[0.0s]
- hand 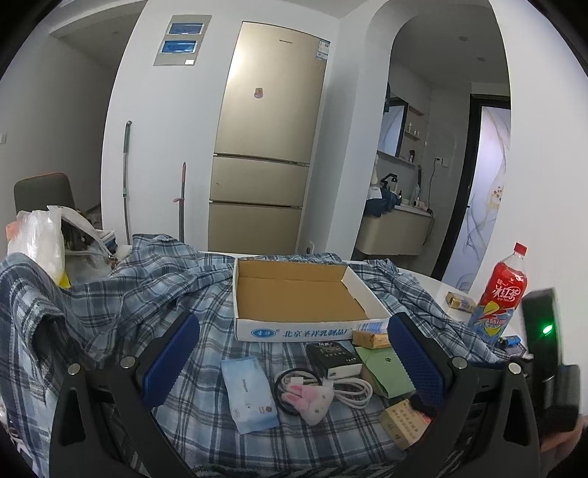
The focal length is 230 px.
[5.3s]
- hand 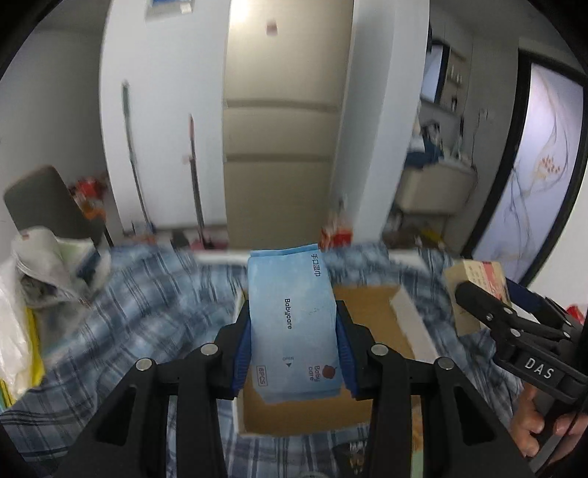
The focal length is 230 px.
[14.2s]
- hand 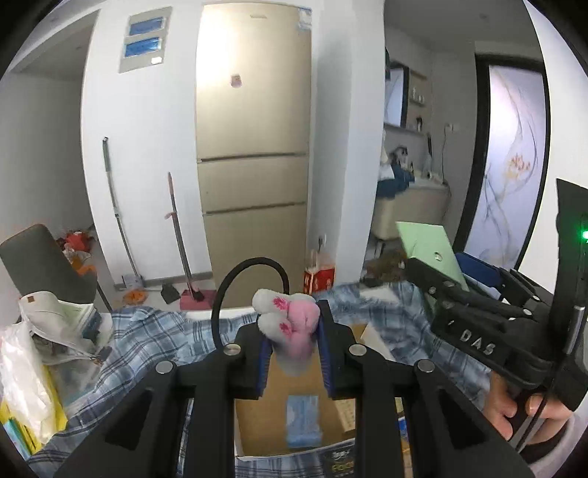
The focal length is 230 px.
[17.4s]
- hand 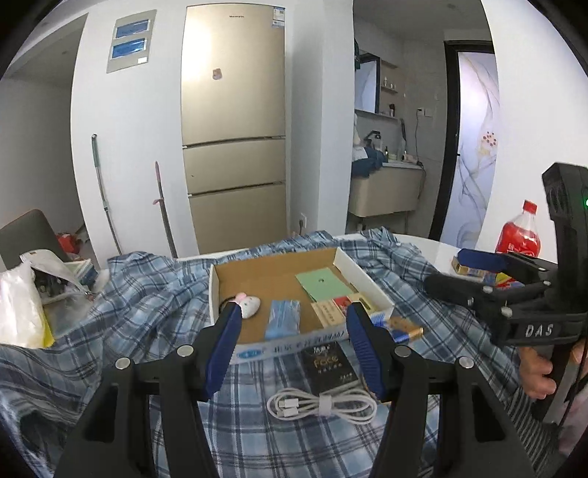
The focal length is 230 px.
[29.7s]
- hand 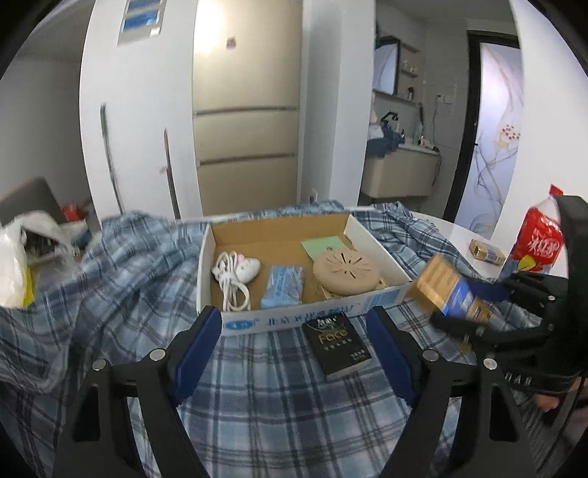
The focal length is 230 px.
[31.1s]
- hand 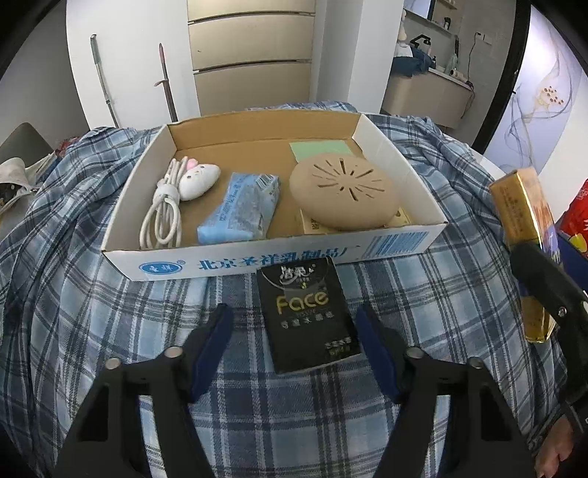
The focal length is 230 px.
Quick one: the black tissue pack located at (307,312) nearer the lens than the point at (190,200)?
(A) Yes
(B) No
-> A
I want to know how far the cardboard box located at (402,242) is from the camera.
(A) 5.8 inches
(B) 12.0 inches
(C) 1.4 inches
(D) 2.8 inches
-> A
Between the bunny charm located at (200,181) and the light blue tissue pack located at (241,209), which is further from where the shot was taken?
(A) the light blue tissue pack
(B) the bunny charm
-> B
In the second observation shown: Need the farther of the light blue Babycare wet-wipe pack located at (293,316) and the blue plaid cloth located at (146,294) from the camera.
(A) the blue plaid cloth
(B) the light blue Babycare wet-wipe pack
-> A
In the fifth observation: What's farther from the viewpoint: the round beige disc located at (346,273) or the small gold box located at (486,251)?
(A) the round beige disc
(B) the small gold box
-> B
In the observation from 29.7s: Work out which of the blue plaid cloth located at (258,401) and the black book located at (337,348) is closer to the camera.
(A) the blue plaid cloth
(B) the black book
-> A
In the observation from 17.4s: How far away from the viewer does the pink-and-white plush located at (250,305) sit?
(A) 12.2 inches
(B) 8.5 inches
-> A
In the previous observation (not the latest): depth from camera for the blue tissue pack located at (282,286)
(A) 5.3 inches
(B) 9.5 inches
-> B
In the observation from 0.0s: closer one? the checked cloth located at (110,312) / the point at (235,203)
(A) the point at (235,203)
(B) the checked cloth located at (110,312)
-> B
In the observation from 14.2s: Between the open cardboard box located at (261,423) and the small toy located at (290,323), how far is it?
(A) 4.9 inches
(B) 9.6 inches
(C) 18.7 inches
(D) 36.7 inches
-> B
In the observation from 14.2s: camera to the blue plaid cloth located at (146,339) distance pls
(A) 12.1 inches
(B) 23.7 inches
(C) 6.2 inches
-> A
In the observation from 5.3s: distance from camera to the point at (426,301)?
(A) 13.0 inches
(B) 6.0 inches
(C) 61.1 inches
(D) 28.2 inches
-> A
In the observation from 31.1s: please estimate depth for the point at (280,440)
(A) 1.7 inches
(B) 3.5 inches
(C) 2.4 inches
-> B
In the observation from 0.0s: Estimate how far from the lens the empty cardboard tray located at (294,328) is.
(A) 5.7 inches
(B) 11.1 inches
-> B
